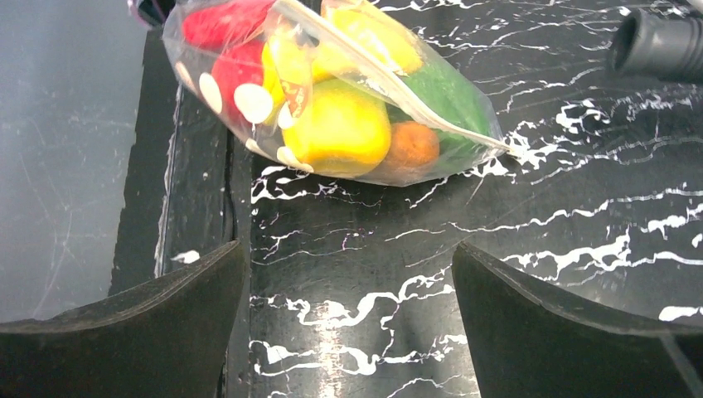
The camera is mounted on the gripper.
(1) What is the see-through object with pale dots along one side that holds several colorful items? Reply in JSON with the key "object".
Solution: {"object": "clear plastic bag"}
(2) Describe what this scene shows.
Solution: A clear plastic bag filled with red, yellow, green and orange items that look like fruit or vegetables is near the top of the view, above a shiny black surface with white marble-like veins. Two dark gripper fingers reach in from the bottom corners, and a plain gray area is on the left. Part of a black cylindrical object shows at the upper right.
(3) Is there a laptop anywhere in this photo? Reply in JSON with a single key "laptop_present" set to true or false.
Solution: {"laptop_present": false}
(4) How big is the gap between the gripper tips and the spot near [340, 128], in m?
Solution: 0.096 m
